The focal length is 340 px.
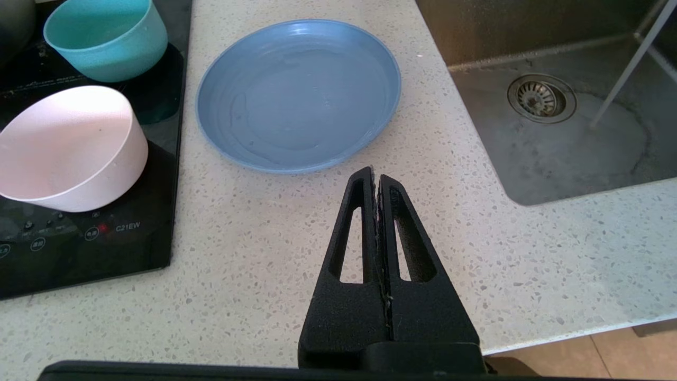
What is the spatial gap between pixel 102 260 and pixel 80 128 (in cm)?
14.1

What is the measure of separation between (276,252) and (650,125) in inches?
26.42

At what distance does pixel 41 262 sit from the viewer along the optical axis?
28.2 centimetres

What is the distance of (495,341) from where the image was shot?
23.6 centimetres

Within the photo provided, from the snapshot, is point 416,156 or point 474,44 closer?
point 416,156

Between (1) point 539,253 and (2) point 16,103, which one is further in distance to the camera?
(2) point 16,103

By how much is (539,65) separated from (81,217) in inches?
30.13

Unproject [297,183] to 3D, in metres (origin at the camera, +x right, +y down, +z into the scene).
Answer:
(-0.038, -0.010, 0.309)

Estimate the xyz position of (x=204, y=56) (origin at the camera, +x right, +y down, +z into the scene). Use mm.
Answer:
(-159, -162, 401)

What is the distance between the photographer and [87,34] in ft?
1.30

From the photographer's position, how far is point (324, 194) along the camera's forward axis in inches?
11.87

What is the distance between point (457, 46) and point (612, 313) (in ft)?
1.71

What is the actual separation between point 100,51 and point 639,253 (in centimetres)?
50.6

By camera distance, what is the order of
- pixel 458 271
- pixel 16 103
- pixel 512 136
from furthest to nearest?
1. pixel 512 136
2. pixel 16 103
3. pixel 458 271

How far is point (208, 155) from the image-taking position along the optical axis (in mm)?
330

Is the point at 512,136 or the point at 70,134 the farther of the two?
the point at 512,136

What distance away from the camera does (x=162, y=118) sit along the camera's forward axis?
35.3cm

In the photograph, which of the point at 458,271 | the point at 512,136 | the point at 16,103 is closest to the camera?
the point at 458,271

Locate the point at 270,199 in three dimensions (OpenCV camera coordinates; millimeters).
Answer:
(-61, 4, 303)

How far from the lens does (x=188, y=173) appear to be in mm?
322

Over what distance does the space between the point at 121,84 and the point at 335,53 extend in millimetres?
242

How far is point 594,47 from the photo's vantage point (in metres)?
0.67

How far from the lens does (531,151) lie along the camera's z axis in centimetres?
57.6
